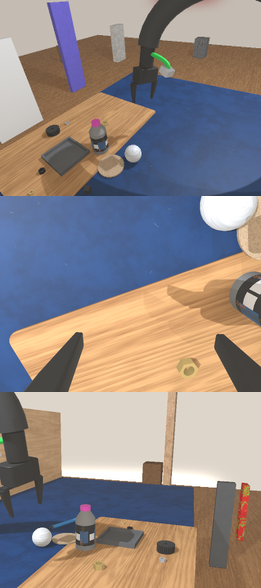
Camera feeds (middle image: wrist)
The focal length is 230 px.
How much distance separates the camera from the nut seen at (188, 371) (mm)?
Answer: Estimated at 344 millimeters.
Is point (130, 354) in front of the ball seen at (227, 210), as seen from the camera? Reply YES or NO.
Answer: NO.
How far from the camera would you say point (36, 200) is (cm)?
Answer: It's roughly 24.0 centimeters from the lens.
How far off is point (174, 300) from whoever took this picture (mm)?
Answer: It's about 304 millimeters away.
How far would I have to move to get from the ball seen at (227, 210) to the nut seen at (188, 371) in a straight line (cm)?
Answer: ~23.2 centimeters
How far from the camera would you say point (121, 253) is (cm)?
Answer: It's 27.4 centimeters away.
